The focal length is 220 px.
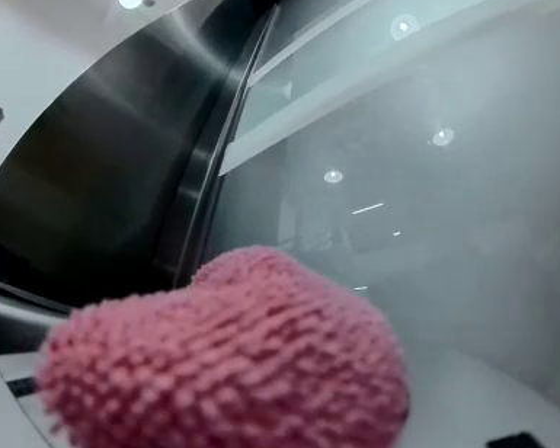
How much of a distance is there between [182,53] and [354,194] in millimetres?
490

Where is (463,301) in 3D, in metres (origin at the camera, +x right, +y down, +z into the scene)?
(0.072, 0.032, 0.071)

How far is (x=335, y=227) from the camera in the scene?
125 millimetres

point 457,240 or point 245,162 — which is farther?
point 245,162

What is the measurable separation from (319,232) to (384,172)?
51 mm

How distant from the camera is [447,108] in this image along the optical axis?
9.7 centimetres

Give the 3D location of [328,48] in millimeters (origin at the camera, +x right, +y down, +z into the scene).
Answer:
(59, -207, 211)

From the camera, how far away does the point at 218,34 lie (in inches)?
18.58

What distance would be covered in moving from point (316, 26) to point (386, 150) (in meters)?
0.31

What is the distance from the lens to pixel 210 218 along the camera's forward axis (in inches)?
8.77

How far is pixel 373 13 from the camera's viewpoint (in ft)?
0.59

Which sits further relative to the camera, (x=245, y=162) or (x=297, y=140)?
(x=245, y=162)

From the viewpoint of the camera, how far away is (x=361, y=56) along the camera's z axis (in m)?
0.16

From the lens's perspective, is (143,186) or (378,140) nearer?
(378,140)

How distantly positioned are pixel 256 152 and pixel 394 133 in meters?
0.14

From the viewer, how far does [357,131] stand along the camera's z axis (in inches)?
5.41

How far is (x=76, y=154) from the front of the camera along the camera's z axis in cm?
20.4

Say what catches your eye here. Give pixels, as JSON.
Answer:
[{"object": "cloth", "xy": [234, 406]}]
